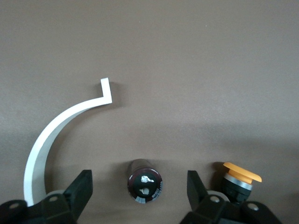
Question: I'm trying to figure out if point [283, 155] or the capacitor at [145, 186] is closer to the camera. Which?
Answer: The capacitor at [145, 186].

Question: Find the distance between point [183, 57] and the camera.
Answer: 21.2 centimetres.

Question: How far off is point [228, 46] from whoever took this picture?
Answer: 22.1 centimetres.

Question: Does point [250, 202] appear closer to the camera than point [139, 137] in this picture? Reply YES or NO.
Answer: YES.

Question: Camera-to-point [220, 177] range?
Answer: 20.5 centimetres.

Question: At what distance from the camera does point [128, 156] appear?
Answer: 19.4 centimetres.

